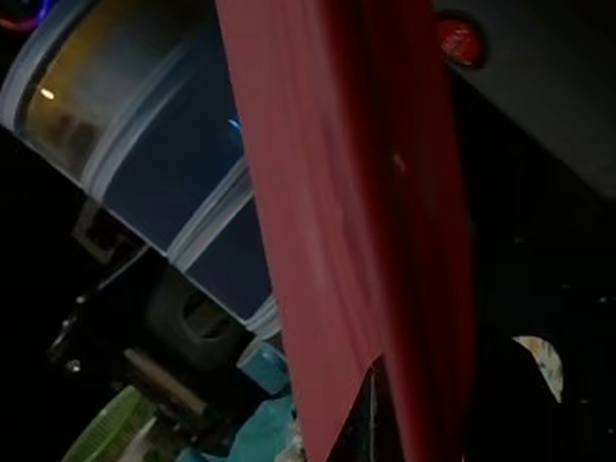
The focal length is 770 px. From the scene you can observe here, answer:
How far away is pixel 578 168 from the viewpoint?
0.503 m

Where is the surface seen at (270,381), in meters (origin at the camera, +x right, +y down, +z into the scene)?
(-0.037, 0.148, 0.766)

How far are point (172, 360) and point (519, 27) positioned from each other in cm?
55.5

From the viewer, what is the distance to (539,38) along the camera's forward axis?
448 millimetres

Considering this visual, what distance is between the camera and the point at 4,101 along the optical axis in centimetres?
63.2

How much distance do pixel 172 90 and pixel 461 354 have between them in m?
0.576

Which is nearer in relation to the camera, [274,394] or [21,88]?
[21,88]

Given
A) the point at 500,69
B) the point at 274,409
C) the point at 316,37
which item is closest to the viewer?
the point at 316,37

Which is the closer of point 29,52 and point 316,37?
point 316,37

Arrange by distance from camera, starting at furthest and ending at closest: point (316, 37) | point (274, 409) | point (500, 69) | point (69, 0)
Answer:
1. point (274, 409)
2. point (69, 0)
3. point (500, 69)
4. point (316, 37)

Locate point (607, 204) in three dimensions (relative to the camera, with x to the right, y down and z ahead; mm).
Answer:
(209, -19, 519)

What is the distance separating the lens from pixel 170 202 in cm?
64.4

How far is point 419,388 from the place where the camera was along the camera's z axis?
66mm

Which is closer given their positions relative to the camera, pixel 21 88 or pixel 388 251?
pixel 388 251

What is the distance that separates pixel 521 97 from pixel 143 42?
30.5 centimetres

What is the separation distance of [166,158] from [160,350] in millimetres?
293

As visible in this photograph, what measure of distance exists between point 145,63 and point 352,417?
57.5cm

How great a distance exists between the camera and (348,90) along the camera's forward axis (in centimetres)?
6.1

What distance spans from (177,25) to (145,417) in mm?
463

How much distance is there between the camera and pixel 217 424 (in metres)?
0.859

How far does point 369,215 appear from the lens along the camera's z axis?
0.063 meters

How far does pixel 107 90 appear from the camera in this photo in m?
0.617

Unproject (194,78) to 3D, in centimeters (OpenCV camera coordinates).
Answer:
(-9.1, -12.3, 62.9)
